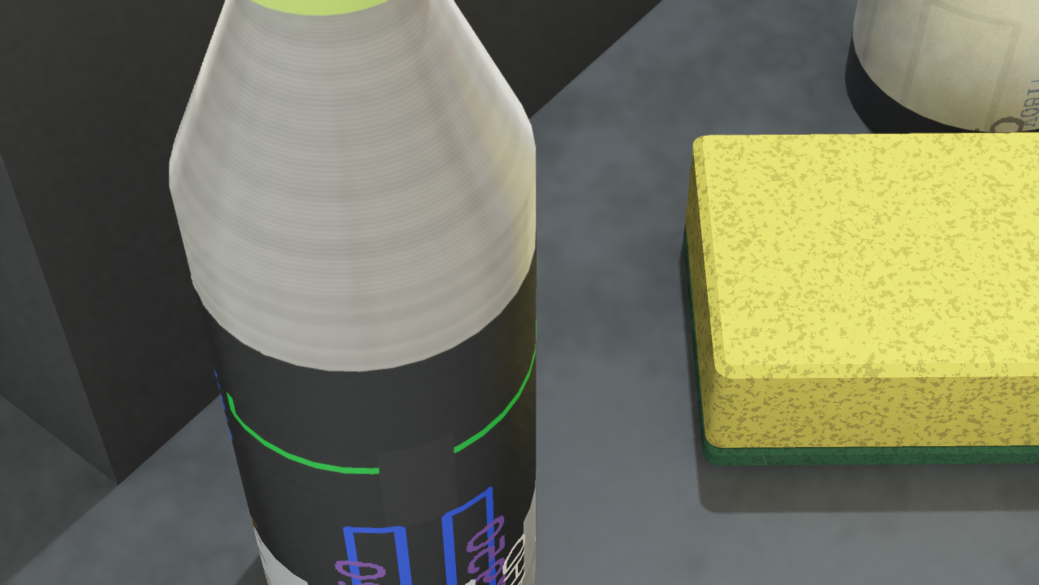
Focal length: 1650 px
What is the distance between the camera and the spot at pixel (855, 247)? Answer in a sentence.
From where the picture was taken, the spot at pixel (855, 247) is about 357 millimeters away.
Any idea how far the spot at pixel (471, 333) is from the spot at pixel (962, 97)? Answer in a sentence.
The real-world distance between the spot at pixel (471, 333) and the spot at pixel (962, 97) is approximately 195 millimeters.
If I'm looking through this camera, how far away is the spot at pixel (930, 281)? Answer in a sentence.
Along the camera's viewing axis, the spot at pixel (930, 281) is 351 millimeters out.
